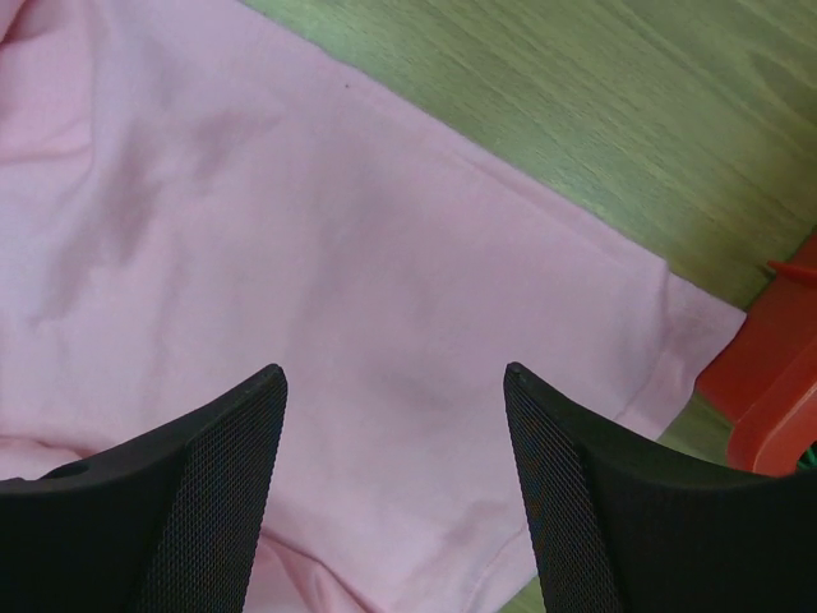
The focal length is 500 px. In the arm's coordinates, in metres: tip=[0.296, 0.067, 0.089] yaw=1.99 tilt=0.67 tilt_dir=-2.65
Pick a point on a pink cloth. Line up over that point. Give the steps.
Pink cloth: at (225, 204)
Spot straight below the gripper: (407, 318)
Error right in the image ≈ -0.079 m
Error up in the image ≈ 0.051 m
Image right, in the arm's axes = (cos(yaw), sin(yaw)) = (cos(1.99), sin(1.99)) = (-0.407, 0.913)
Image up, in the arm's axes = (-sin(yaw), cos(yaw)) = (-0.913, -0.407)
Move = error right × image right + error up × image up = -0.079 × (-0.407, 0.913) + 0.051 × (-0.913, -0.407) = (-0.014, -0.093) m
Goal = tip + move = (0.296, 0.067) + (-0.014, -0.093) = (0.282, -0.026) m
Length of the move = √((-0.014)² + (-0.093)²) = 0.094 m
Already lined up (within 0.02 m)? 0.094 ≥ 0.02, so no
